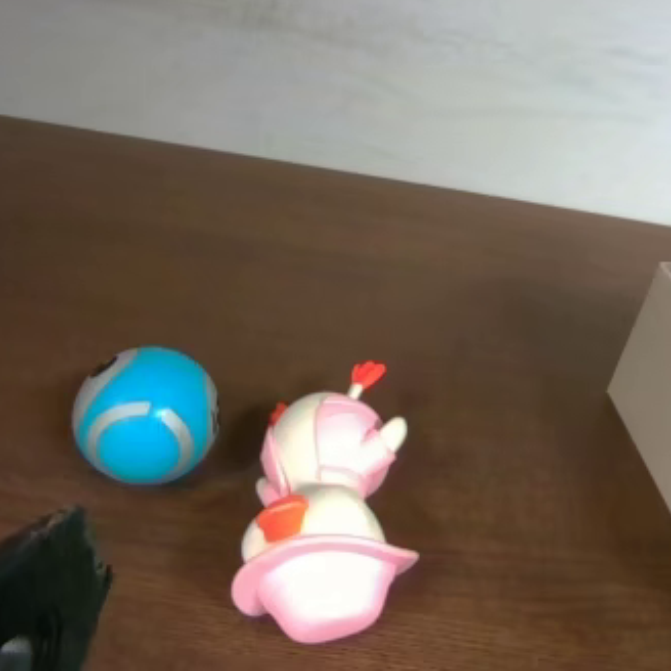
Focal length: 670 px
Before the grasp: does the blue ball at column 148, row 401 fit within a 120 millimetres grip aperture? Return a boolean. true
